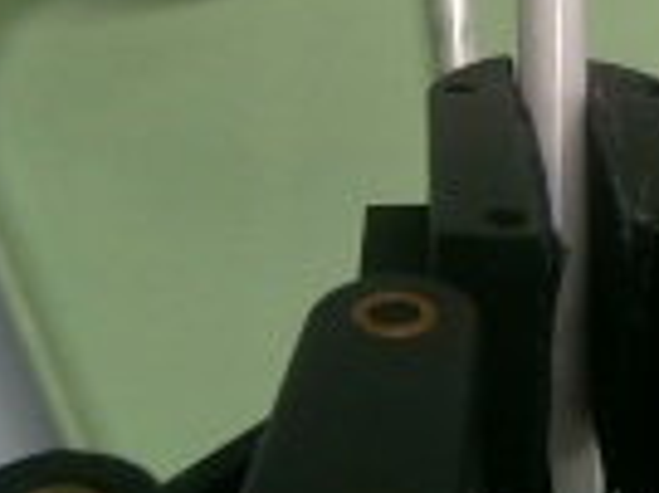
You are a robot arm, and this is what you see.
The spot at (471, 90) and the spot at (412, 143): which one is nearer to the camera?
spot at (471, 90)
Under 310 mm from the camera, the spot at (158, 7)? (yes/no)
yes
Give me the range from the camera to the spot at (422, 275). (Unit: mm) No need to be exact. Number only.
85
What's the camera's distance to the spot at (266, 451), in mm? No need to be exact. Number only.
63
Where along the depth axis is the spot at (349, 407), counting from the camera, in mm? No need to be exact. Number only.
66
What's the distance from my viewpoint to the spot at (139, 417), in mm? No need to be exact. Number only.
194
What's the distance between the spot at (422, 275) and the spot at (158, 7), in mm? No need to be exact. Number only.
140
